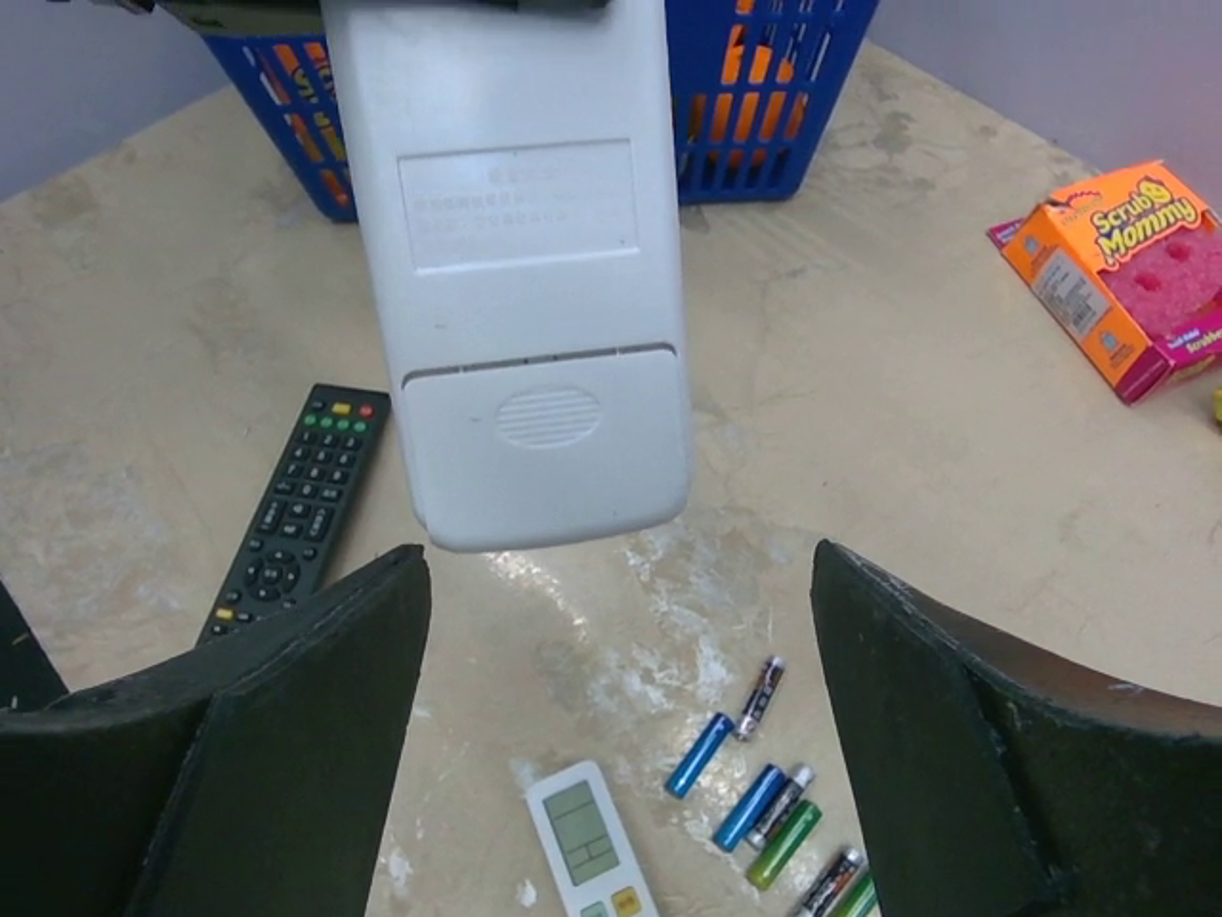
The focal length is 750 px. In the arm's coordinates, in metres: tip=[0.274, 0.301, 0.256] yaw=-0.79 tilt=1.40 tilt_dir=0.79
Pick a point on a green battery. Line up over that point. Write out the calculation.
Green battery: at (770, 864)
Where the gripper would land: (619, 560)
Error right in the image ~ 0.062 m
Error up in the image ~ -0.044 m
Image right, in the arm's axes = (cos(yaw), sin(yaw)) = (cos(-0.79), sin(-0.79)) = (0.704, -0.710)
Image up, in the arm's axes = (-sin(yaw), cos(yaw)) = (0.710, 0.704)
Move = error right * image right + error up * image up = 0.062 * (0.704, -0.710) + (-0.044) * (0.710, 0.704) = (0.012, -0.075) m
New position = tip + move = (0.274, 0.301) + (0.012, -0.075) = (0.286, 0.226) m
Length of the move = sqrt(0.012**2 + (-0.075)**2) = 0.076 m
Lined up before the move (within 0.02 m)? 0.076 >= 0.02, so no
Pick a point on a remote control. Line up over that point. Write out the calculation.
Remote control: at (308, 501)
Where the gripper would land: (619, 560)
Error right in the image ~ -0.170 m
Error up in the image ~ 0.124 m
Image right, in the arm's axes = (cos(yaw), sin(yaw)) = (cos(-0.79), sin(-0.79)) = (0.704, -0.710)
Image up, in the arm's axes = (-sin(yaw), cos(yaw)) = (0.710, 0.704)
Move = error right * image right + error up * image up = -0.170 * (0.704, -0.710) + 0.124 * (0.710, 0.704) = (-0.032, 0.208) m
New position = tip + move = (0.274, 0.301) + (-0.032, 0.208) = (0.242, 0.509) m
Length of the move = sqrt((-0.032)**2 + 0.208**2) = 0.210 m
Lined up before the move (within 0.02 m)? 0.210 >= 0.02, so no
